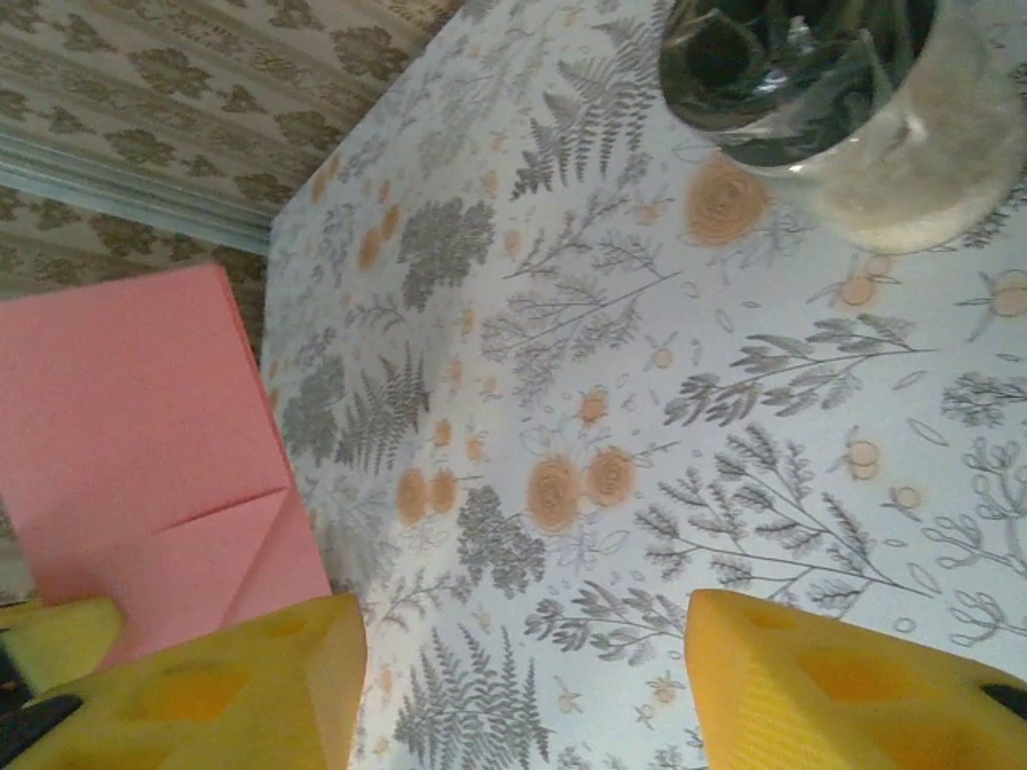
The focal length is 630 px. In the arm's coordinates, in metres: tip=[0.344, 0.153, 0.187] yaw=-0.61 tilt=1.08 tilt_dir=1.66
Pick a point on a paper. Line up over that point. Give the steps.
Paper: at (148, 485)
Going straight down, the gripper lands at: (940, 590)
Error right in the image ~ -0.207 m
Error up in the image ~ 0.045 m
Image right, in the arm's axes = (cos(yaw), sin(yaw)) = (cos(-0.61), sin(-0.61)) = (0.820, -0.573)
Image up, in the arm's axes = (-sin(yaw), cos(yaw)) = (0.573, 0.820)
Move = error right * image right + error up * image up = -0.207 * (0.820, -0.573) + 0.045 * (0.573, 0.820) = (-0.144, 0.156) m
Target = tip + move = (0.344, 0.153) + (-0.144, 0.156) = (0.200, 0.309) m
Distance to move = sqrt((-0.144)**2 + 0.156**2) = 0.212 m
Lined up already (within 0.02 m)? 0.212 >= 0.02, so no
